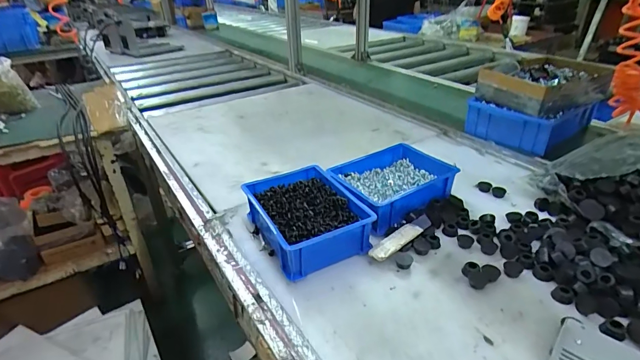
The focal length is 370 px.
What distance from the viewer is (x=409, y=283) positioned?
50.3cm

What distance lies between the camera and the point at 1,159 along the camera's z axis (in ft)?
3.018

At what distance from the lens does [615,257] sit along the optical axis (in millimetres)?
500

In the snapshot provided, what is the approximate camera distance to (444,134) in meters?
0.926

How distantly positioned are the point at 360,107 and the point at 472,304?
28.18 inches

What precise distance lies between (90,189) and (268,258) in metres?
0.901

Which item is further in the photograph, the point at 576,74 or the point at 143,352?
the point at 143,352

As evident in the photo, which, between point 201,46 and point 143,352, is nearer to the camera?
point 143,352

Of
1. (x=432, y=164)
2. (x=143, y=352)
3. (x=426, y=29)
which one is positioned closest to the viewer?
(x=432, y=164)

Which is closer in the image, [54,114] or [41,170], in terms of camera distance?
[54,114]

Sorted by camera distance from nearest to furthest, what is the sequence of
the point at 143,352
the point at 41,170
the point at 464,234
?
1. the point at 464,234
2. the point at 143,352
3. the point at 41,170

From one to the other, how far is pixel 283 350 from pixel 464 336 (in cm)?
20.9

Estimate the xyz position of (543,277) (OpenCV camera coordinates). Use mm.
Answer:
(303, 133, 499)

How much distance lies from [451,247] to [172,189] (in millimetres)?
530

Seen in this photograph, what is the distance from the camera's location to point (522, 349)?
41.0cm

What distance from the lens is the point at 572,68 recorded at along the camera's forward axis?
0.843 m

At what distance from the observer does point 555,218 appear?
0.600 m

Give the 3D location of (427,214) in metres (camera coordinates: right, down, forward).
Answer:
(0.181, 0.058, 0.620)

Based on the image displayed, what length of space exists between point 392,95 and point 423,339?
1013 millimetres

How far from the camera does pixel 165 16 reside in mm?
2384

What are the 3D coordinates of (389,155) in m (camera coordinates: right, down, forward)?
(0.135, -0.049, 0.719)

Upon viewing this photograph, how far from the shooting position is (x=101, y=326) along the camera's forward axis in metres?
1.086

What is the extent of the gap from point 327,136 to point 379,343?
0.630m
